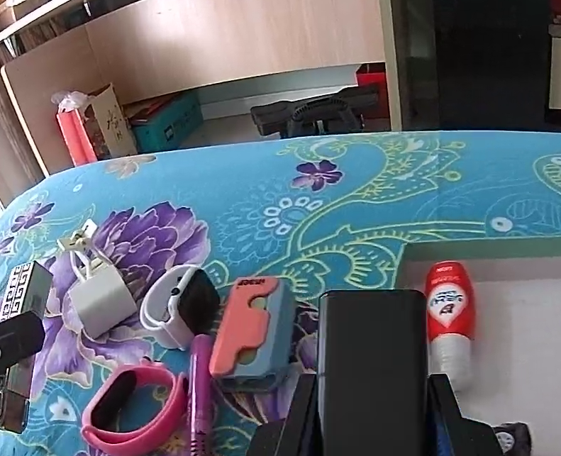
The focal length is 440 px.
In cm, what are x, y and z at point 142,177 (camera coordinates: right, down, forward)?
(-15.5, -5.7, 46.7)

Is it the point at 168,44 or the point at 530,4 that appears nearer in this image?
the point at 530,4

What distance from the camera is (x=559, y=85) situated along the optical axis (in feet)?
3.356

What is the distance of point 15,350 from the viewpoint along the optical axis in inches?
5.83

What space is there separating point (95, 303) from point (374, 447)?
0.803ft

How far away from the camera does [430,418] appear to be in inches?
3.80

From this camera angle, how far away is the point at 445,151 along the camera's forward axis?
1.137 ft

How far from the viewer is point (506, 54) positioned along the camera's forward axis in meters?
1.019

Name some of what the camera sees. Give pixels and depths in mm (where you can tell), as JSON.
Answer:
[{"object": "pink pen", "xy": [201, 398], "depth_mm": 206}, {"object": "pink band", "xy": [133, 413]}, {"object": "white watch", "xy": [172, 306], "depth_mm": 243}, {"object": "white charger", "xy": [101, 303], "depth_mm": 282}]

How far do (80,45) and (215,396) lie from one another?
5.582 ft

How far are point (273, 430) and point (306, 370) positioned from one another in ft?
0.430

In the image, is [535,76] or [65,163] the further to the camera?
[65,163]

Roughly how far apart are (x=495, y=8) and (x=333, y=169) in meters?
0.947

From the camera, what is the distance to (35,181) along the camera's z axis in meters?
1.467

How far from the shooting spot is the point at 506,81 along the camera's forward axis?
3.483 feet

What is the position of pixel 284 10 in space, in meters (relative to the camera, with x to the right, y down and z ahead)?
(-0.018, -0.713, 1.304)

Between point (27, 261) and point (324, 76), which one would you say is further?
point (324, 76)

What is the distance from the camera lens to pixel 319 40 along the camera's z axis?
1.341 meters
